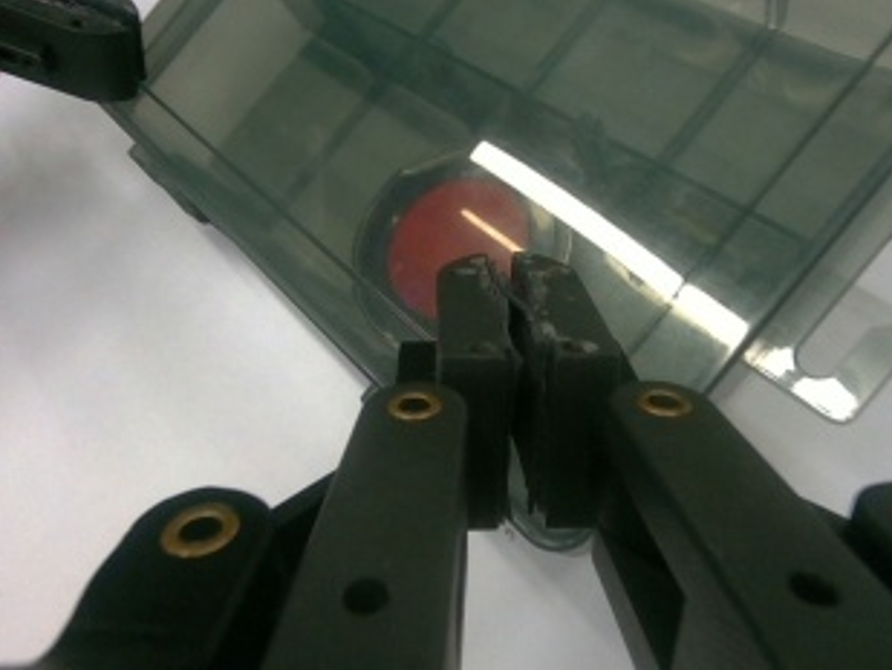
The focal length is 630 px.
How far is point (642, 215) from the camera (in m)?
0.147
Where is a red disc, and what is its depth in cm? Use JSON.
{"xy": [466, 218], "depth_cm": 17.3}
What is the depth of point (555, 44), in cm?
18.4
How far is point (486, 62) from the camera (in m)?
0.193
